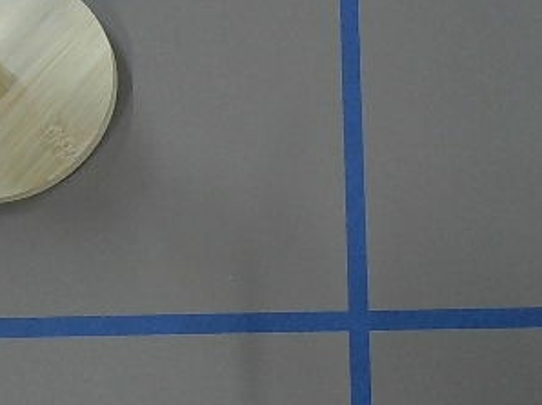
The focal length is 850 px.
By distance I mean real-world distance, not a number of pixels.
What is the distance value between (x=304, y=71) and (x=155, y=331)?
156mm

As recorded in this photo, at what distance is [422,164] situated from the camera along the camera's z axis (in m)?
0.433

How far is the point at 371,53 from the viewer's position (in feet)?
1.475

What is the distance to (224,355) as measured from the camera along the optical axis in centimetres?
41.7

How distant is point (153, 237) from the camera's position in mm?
434

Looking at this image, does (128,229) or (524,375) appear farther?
(128,229)

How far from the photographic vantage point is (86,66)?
17.54 inches

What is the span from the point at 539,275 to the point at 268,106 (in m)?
0.164

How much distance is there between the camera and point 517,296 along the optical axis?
16.29 inches

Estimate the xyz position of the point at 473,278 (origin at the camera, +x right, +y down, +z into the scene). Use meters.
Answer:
(0.101, 0.038, 0.418)

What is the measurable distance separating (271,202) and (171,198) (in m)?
0.051

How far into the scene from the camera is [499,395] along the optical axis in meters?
0.403

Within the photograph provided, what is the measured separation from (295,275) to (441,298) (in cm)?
7.4

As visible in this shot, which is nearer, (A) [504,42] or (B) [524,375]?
(B) [524,375]

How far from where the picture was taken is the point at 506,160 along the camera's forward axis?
43.1 cm

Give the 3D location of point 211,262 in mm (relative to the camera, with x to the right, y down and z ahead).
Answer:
(-30, 30, 428)

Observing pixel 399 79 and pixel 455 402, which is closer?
pixel 455 402

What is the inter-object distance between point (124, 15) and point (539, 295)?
263 mm

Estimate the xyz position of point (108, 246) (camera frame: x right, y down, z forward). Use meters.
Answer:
(-0.082, 0.022, 0.434)

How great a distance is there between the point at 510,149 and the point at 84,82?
222 millimetres

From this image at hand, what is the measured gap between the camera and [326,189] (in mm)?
434
